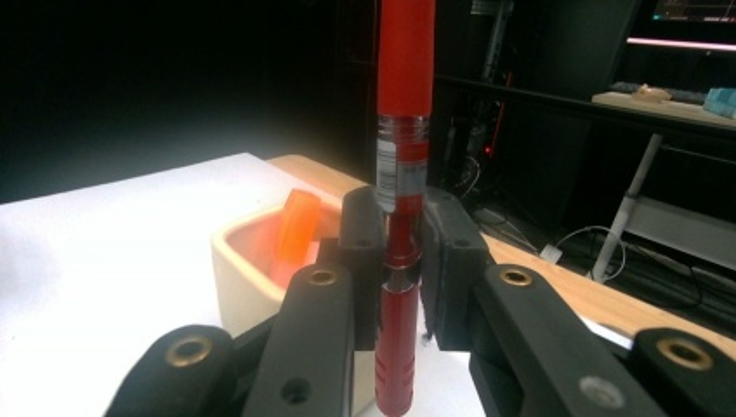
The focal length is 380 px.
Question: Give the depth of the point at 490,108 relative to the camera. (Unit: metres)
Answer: Its depth is about 1.853 m.

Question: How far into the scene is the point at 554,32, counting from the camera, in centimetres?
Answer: Depth: 151.8 cm.

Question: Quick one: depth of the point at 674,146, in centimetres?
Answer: 122.0 cm from the camera.

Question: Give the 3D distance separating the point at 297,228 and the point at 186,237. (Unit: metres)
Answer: About 0.227 m, straight-line.

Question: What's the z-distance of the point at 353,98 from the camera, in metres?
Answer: Around 1.403 m.

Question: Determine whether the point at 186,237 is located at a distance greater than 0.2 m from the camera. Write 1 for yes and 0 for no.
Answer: 1

